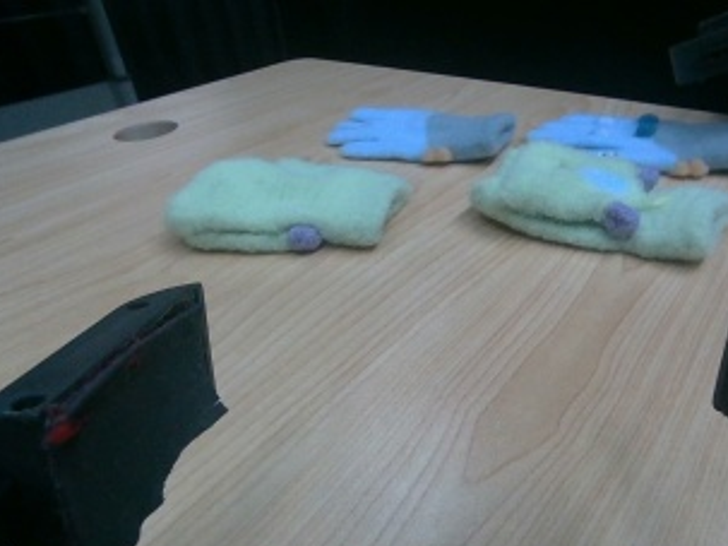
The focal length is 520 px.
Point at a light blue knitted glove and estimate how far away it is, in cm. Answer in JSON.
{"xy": [414, 135], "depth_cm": 35.2}
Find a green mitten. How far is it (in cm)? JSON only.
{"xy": [563, 193], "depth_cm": 24.3}
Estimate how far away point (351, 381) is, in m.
0.18
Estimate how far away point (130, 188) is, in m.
0.33
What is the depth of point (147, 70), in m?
1.42
